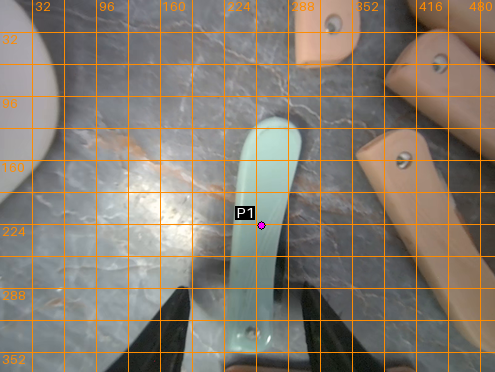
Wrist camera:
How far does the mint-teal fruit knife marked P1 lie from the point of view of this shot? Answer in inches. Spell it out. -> Three inches.
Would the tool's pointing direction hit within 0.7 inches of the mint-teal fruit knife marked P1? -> No.
